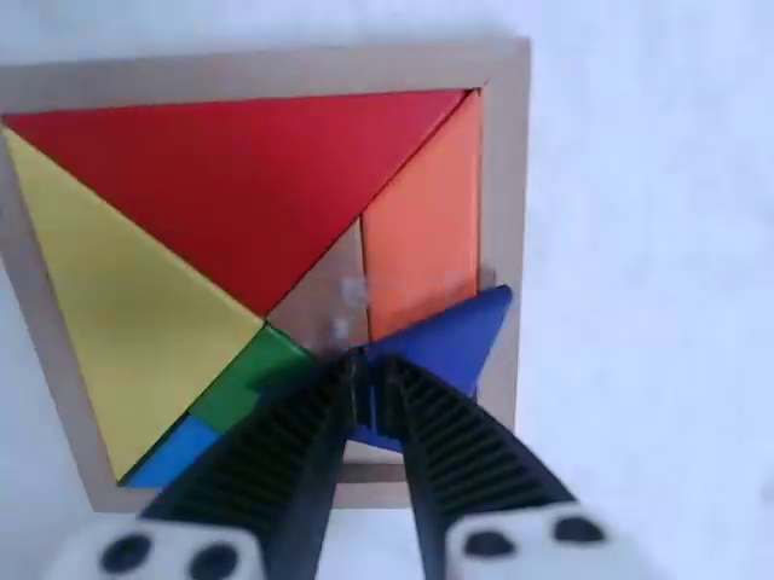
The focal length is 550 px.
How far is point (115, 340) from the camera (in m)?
0.142
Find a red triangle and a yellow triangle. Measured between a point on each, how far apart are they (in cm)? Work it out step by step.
Red triangle: pixel (255, 170), depth ≈ 12.3 cm
Yellow triangle: pixel (121, 301), depth ≈ 13.8 cm
Offset in the image plane ≈ 4.7 cm
Depth offset = 13.8 − 12.3 = 1.5 cm
Total distance = √(offset in the image plane² + depth offset²) = √(4.7² + 1.5²) = 4.9 cm
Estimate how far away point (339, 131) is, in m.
0.119
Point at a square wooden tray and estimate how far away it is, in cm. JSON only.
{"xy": [504, 180], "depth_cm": 12.4}
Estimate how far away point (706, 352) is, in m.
0.146
